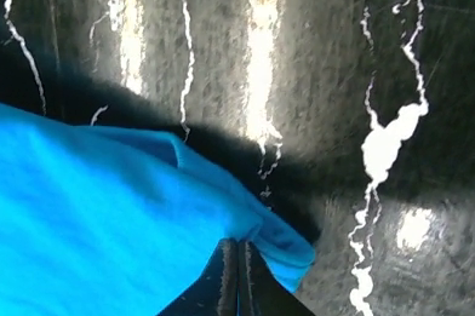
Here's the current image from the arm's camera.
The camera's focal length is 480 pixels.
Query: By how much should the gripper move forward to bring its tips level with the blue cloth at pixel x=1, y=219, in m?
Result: Approx. 0.031 meters
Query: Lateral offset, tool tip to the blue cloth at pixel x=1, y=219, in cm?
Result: Left by 9.4 centimeters
